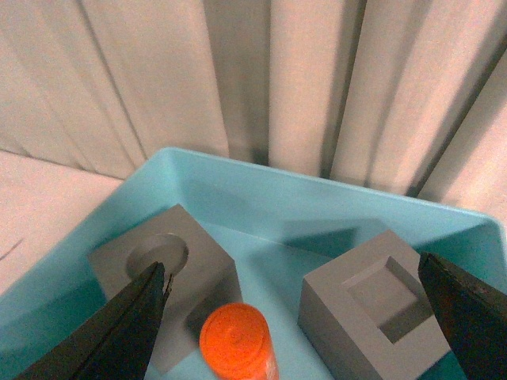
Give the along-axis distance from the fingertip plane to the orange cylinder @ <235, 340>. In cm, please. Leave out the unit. 5.4
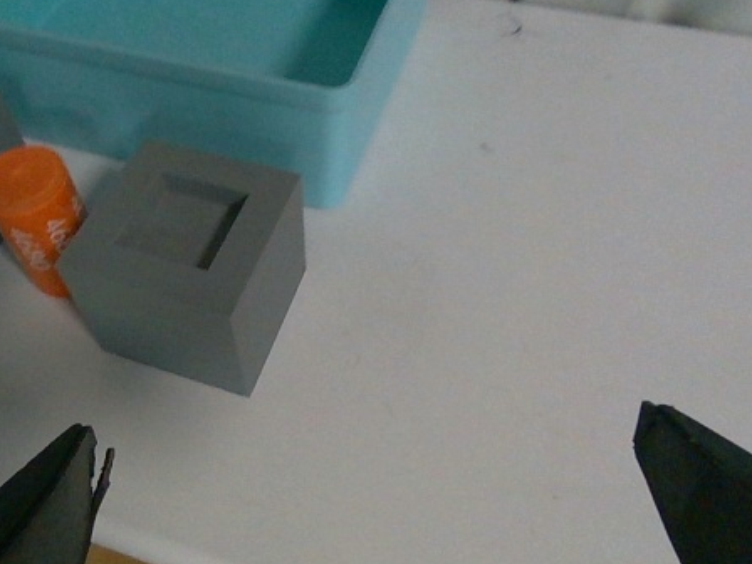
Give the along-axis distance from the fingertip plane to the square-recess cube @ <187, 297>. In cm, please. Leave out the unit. 17.3
